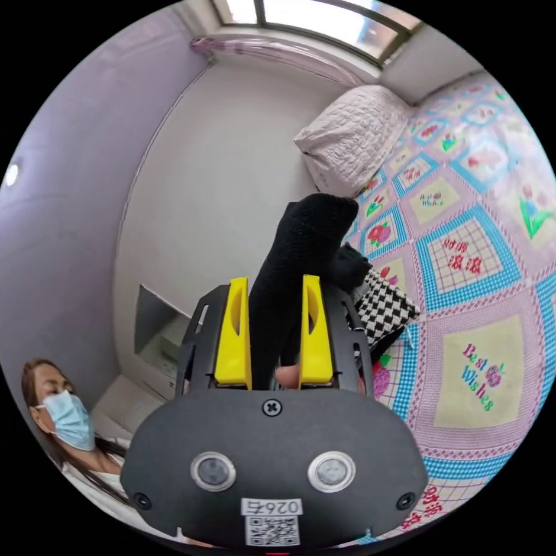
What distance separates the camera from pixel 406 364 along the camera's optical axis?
24.7 cm

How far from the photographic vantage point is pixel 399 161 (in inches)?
23.15

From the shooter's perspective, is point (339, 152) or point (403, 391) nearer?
point (403, 391)

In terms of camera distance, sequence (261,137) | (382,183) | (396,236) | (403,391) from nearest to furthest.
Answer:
1. (403,391)
2. (396,236)
3. (382,183)
4. (261,137)

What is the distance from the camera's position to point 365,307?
319mm

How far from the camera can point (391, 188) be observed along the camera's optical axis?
0.595 meters

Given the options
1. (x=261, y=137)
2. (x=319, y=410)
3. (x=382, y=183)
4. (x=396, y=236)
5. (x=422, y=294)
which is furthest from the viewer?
(x=261, y=137)

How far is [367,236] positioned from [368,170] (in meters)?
0.519

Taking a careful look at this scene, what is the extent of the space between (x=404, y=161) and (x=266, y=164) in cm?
113.4

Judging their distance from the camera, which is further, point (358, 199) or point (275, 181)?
point (275, 181)

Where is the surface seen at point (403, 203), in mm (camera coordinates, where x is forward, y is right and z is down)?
(483, 463, -280)

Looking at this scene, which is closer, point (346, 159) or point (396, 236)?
point (396, 236)

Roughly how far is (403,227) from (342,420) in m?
0.605

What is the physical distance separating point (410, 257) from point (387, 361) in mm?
285

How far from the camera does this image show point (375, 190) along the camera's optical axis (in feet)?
2.366

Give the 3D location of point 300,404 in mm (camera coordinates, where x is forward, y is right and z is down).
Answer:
(44, 7, 41)

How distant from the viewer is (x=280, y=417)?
0.041 m

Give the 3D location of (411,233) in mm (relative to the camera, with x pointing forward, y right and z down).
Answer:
(402, 403, -136)

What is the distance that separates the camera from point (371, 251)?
570 mm

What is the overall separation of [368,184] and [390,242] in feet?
1.926

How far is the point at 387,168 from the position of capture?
2.249ft

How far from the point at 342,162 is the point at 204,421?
1.206 metres

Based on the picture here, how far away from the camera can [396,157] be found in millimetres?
621
